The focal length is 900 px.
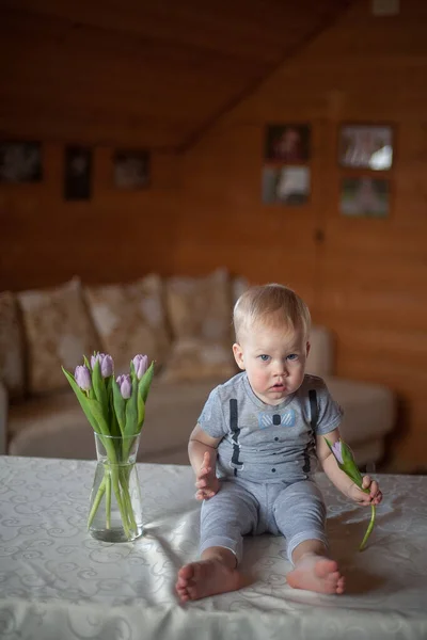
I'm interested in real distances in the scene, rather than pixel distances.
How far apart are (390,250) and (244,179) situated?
0.82 m

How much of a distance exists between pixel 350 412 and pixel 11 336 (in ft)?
4.99

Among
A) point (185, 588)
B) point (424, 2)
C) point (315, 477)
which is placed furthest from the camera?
point (424, 2)

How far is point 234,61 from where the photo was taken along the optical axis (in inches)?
164

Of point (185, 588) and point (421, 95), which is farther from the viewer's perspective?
point (421, 95)

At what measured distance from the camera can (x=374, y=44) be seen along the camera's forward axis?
4262mm

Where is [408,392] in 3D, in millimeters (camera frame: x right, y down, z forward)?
(945, 350, 4371)

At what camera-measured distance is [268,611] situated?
50.3 inches

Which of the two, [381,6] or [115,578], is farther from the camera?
[381,6]

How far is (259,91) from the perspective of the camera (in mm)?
4492

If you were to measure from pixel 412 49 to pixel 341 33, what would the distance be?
36 centimetres

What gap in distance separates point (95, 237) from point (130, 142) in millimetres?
490

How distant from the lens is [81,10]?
318cm

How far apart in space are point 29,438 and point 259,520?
1.68 metres

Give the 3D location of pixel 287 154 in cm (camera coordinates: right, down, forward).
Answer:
(37, -82, 446)

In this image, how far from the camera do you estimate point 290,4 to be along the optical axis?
393 centimetres

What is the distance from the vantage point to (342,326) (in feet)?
14.6

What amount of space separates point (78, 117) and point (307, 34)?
3.99 ft

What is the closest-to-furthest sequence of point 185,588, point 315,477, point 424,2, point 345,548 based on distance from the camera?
point 185,588
point 345,548
point 315,477
point 424,2

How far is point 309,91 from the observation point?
4.40 m

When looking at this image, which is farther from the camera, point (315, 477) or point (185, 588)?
point (315, 477)

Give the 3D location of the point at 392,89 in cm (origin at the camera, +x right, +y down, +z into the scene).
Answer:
(84, -109, 425)

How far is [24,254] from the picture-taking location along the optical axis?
3.97 m
